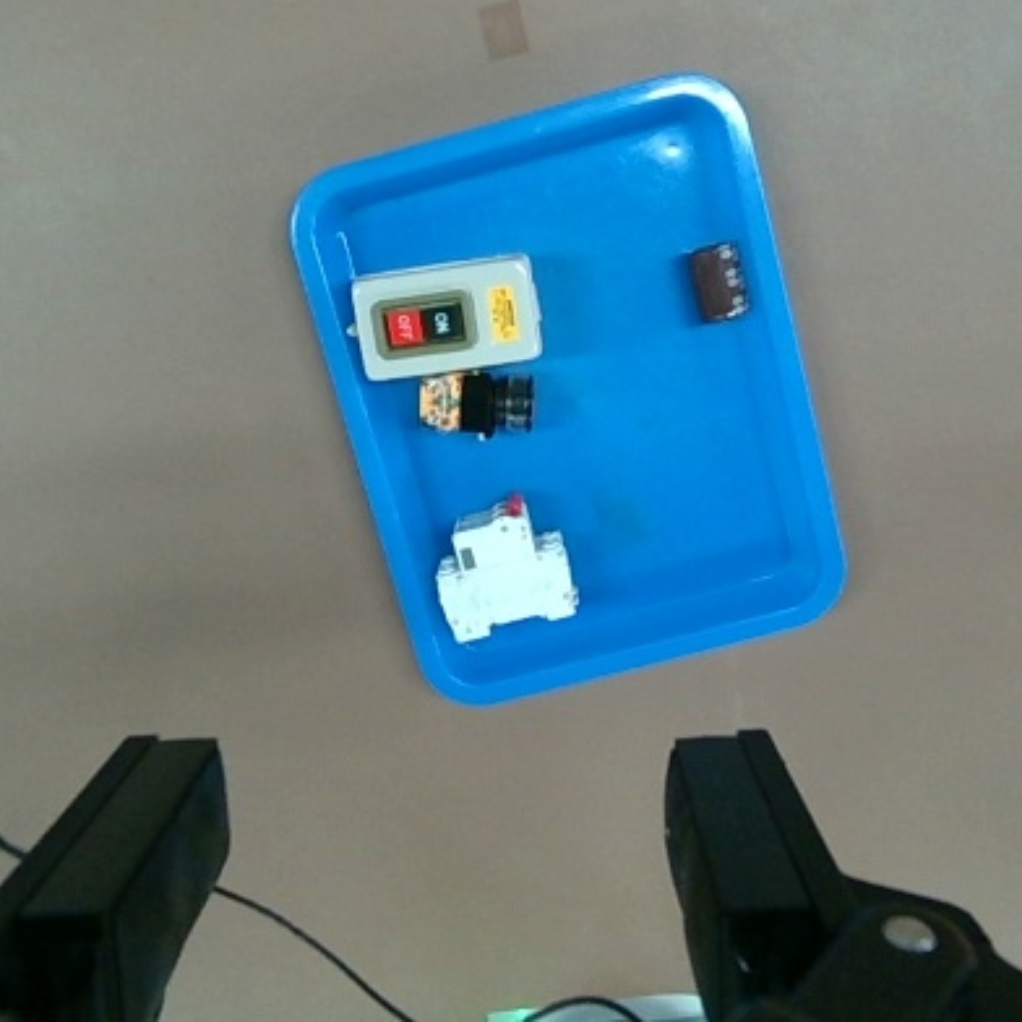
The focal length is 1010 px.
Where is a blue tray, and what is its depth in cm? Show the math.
Pixel: (668, 454)
Edges: (504, 123), (642, 664)
Apparent size = √((642 − 504)² + (664 − 123)²) = 558 px
Actual size ≈ 33.0 cm
Depth = focal length × actual size ÷ apparent size = 1010 × 33.0 ÷ 558 = 59.7 cm
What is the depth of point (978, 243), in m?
0.599
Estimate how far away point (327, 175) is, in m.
0.570
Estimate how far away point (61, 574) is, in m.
0.639
